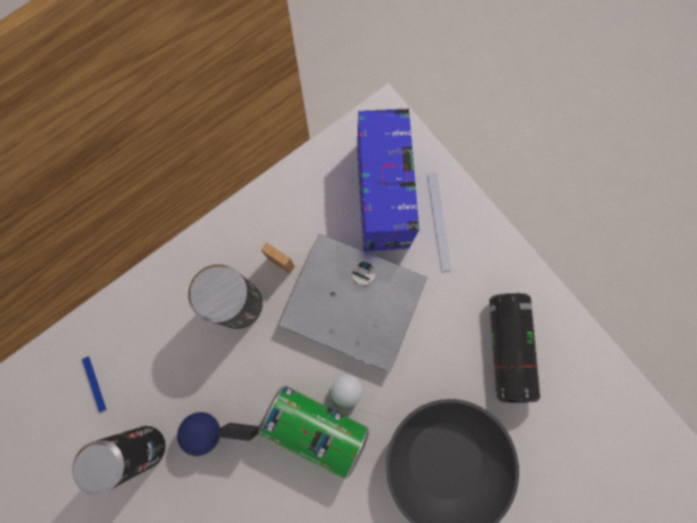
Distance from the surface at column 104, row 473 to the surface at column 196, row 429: 11.2 centimetres
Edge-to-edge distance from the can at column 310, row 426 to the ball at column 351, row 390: 0.9 centimetres
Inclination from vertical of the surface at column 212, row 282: 90 deg
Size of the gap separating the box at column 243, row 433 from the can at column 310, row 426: 0.5 centimetres
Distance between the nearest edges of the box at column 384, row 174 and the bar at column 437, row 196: 3.4 centimetres
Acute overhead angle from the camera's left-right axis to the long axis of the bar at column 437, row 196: 84 deg
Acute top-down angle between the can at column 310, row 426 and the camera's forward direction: 65 deg
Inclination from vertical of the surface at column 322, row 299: 90 deg
